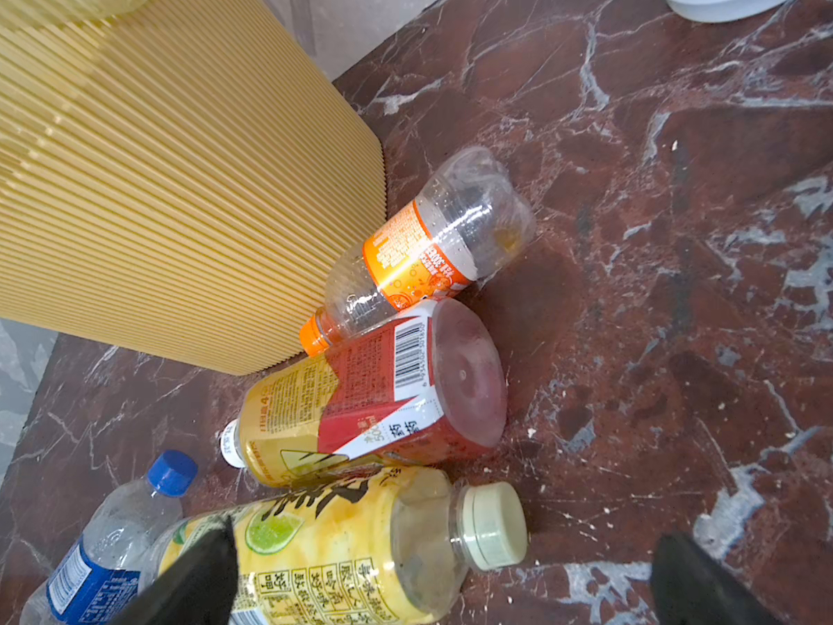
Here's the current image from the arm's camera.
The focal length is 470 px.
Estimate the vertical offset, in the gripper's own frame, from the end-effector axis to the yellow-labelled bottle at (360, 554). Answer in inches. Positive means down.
3.7
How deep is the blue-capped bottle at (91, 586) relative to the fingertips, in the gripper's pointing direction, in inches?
5.6
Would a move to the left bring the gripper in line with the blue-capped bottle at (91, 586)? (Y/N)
Y
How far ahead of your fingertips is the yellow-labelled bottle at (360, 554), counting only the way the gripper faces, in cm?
6.7
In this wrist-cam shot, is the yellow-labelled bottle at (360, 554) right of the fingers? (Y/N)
N
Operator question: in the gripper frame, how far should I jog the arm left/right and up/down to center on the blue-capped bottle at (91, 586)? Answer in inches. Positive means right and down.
(-9.4, 9.2)
